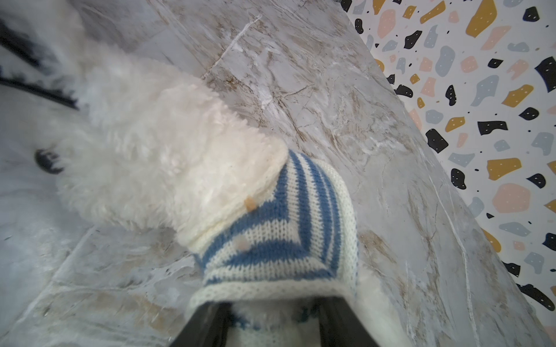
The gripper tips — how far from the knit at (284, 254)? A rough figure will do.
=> about 1 inch
